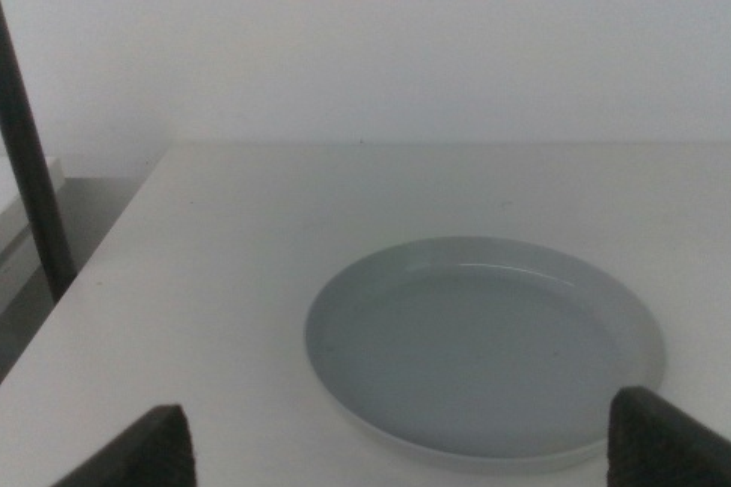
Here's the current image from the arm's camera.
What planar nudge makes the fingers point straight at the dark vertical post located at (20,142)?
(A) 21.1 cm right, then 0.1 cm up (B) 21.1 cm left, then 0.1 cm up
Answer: B
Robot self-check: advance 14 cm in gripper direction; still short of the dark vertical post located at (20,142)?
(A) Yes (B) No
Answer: A
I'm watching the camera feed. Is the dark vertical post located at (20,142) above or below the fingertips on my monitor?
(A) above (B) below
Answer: A
